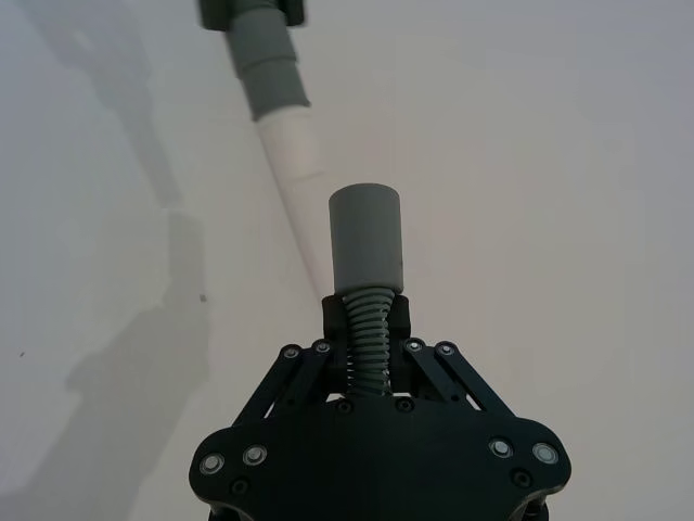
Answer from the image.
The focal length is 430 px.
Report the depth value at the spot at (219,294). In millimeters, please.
284
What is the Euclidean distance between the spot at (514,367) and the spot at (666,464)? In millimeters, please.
148
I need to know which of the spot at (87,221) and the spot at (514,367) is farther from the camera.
spot at (514,367)
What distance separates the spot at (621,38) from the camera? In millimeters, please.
392
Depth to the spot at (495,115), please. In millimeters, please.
402
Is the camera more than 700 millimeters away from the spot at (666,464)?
nope
